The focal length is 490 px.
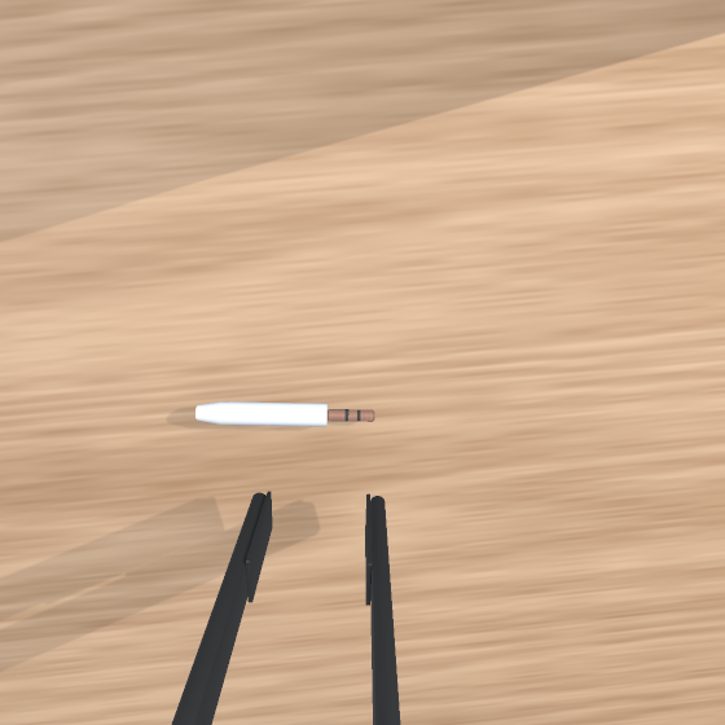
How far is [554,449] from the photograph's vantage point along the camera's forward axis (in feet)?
0.50

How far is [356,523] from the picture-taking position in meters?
0.16

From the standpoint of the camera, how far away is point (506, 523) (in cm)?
15.8

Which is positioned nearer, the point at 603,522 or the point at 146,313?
the point at 146,313

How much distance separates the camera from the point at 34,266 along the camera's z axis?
13.4cm

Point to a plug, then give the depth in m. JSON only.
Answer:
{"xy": [277, 413], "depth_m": 0.140}

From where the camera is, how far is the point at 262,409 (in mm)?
140

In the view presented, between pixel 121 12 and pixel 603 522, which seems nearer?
pixel 121 12

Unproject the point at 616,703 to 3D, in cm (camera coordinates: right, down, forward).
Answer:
(9.1, 12.3, 17.6)

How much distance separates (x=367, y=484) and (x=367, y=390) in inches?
1.21

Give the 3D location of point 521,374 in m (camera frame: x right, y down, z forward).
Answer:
(0.048, 0.004, 0.147)

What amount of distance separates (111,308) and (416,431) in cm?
9.5

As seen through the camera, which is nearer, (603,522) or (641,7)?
(641,7)

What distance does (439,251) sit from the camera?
0.14 meters

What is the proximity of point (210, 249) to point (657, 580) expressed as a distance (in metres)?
0.18

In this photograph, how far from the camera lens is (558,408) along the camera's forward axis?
5.91 inches

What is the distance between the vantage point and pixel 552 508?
0.16 meters

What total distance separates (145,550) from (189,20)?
0.15 metres
